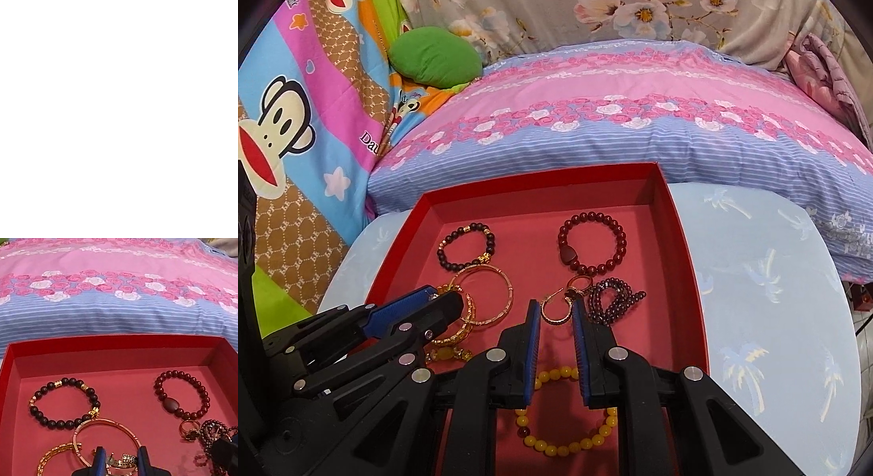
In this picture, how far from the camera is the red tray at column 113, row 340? 211 millimeters
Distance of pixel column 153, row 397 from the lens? 214 millimeters
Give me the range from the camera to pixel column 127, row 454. 164 millimeters
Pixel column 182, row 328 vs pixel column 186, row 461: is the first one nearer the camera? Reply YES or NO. NO
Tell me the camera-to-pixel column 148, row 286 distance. 361 millimeters
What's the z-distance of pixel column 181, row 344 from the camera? 231 millimeters
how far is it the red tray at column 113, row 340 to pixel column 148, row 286 195 millimeters
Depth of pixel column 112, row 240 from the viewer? 673 millimeters
